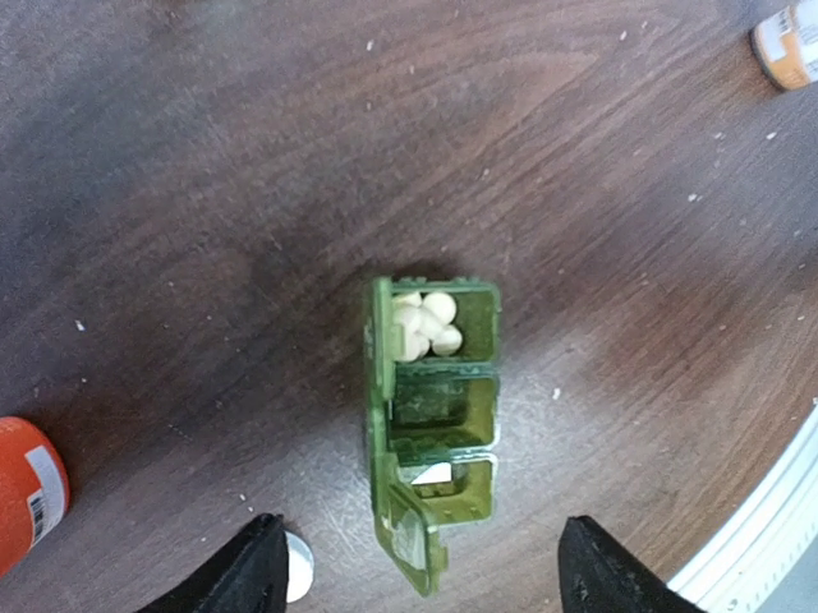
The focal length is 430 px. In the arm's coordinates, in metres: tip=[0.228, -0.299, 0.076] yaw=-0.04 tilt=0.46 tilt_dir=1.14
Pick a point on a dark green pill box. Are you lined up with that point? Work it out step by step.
Dark green pill box: at (433, 428)
Going straight down, the gripper lands at: (419, 526)
Gap right in the picture ≈ 0.015 m
Gap up in the picture ≈ 0.012 m
Picture right, in the arm's axes = (cos(yaw), sin(yaw)) = (cos(-0.04), sin(-0.04)) = (0.999, -0.040)
Picture up, in the arm's axes = (-sin(yaw), cos(yaw)) = (0.040, 0.999)
Move = gap right × picture right + gap up × picture up = 0.015 × (0.999, -0.040) + 0.012 × (0.040, 0.999) = (0.015, 0.011) m
Goal = tip + move = (0.228, -0.299) + (0.015, 0.011) = (0.243, -0.288) m
Length of the move = √(0.015² + 0.011²) = 0.019 m
Lined up (within 0.02 m)? 0.019 < 0.02, so yes
